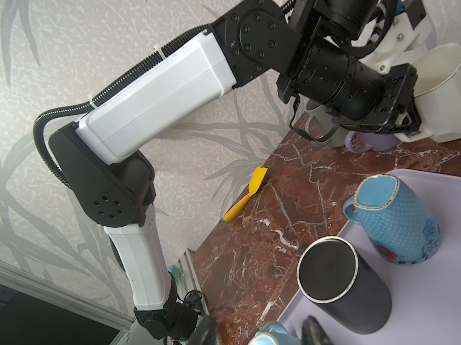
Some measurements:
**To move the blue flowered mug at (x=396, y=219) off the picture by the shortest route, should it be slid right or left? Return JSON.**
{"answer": "right"}

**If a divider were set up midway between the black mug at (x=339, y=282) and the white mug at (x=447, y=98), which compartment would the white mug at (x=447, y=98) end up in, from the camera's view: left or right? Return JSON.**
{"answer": "right"}

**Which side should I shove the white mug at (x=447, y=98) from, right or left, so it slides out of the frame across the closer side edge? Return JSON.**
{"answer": "left"}

